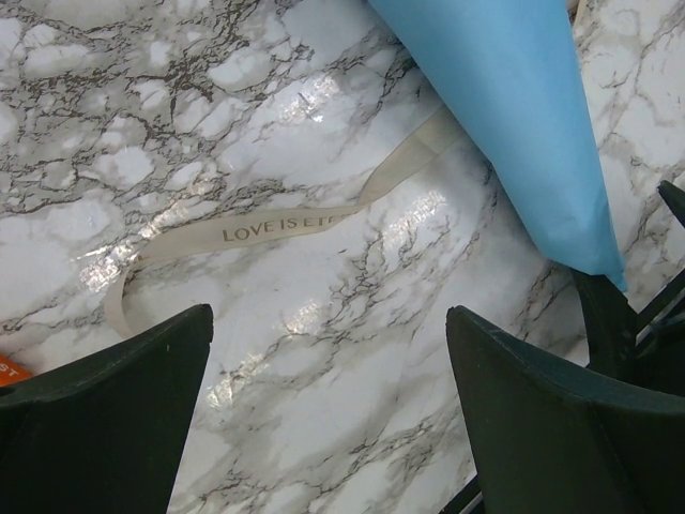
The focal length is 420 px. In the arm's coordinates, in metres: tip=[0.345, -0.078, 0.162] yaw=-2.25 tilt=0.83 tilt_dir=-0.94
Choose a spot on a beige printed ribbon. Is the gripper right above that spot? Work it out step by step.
Beige printed ribbon: pixel (241, 230)
Where the gripper would land: (277, 273)
Offset right in the image ≈ -0.024 m
Offset up in the image ≈ 0.030 m
Image right, in the arm's axes = (cos(yaw), sin(yaw)) = (cos(-2.25), sin(-2.25)) = (-0.628, -0.778)
Image up, in the arm's axes = (-sin(yaw), cos(yaw)) = (0.778, -0.628)
Move = offset right * image right + offset up * image up = -0.024 * (-0.628, -0.778) + 0.030 * (0.778, -0.628) = (0.038, 0.000) m
Target = tip + move = (0.345, -0.078) + (0.038, 0.000) = (0.383, -0.078) m
Distance to move = sqrt(0.038^2 + 0.000^2) = 0.038 m
Lined up (within 0.02 m)? 0.038 >= 0.02, so no
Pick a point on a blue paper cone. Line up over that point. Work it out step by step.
Blue paper cone: pixel (498, 58)
Where the gripper would land: (277, 273)
Offset right in the image ≈ 0.113 m
Offset up in the image ≈ 0.125 m
Image right, in the arm's axes = (cos(yaw), sin(yaw)) = (cos(-2.25), sin(-2.25)) = (-0.628, -0.778)
Image up, in the arm's axes = (-sin(yaw), cos(yaw)) = (0.778, -0.628)
Move = offset right * image right + offset up * image up = 0.113 * (-0.628, -0.778) + 0.125 * (0.778, -0.628) = (0.026, -0.166) m
Target = tip + move = (0.345, -0.078) + (0.026, -0.166) = (0.371, -0.244) m
Distance to move = sqrt(0.026^2 + (-0.166)^2) = 0.168 m
Lined up to begin with (within 0.02 m)? 0.168 >= 0.02, so no
